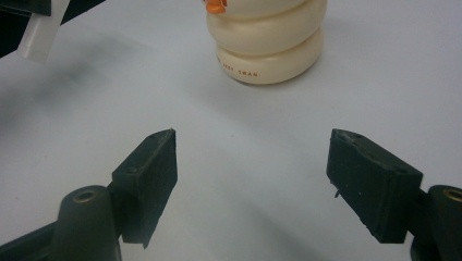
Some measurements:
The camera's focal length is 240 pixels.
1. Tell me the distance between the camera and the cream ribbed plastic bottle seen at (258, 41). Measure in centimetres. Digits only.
17.3
